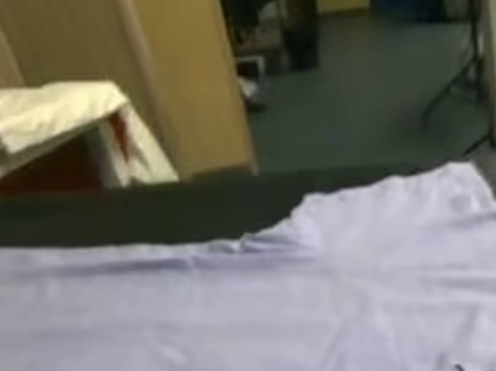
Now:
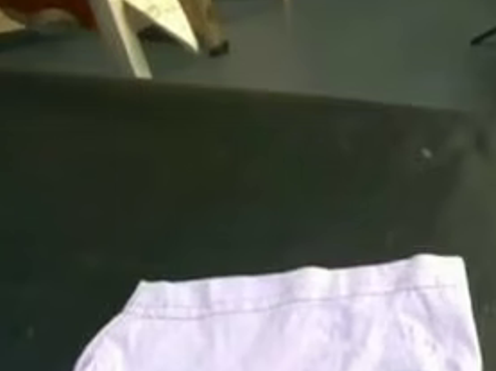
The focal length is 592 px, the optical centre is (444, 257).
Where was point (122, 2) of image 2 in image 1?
[130, 179]
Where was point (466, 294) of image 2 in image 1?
[412, 234]
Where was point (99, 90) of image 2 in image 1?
[151, 190]
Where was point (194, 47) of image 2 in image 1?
hidden
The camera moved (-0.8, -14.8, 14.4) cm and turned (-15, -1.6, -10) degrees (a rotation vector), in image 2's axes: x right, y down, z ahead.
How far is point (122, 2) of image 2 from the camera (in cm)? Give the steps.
In image 1: (130, 179)
Lens distortion: small
Corrected for the turn = (130, 179) rotated by (15, 1.6, 10) degrees = (159, -43)
Parallax in y = -43 - 2 = -45 px
Pixels from centre = -43 - 257 = -300 px
Depth = (focal length × move down - pixels from centre × move ahead) / parallax = (592 × (-14.8) - (-300) × 14.4) / (-45) = (-8761.6 - (-4320)) / (-45) = -4441.6 / (-45) = 98.7 cm
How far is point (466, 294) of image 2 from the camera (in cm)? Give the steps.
In image 1: (412, 234)
Lens distortion: small
Corrected for the turn = (412, 234) rotated by (15, 1.6, 10) degrees = (446, 70)
Parallax in y = 70 - 294 = -224 px
Pixels from centre = 70 - 257 = -187 px
Depth = (focal length × move down - pixels from centre × move ahead) / parallax = (592 × (-14.8) - (-187) × 14.4) / (-224) = (-8761.6 - (-2692.8)) / (-224) = -6068.8 / (-224) = 27.1 cm
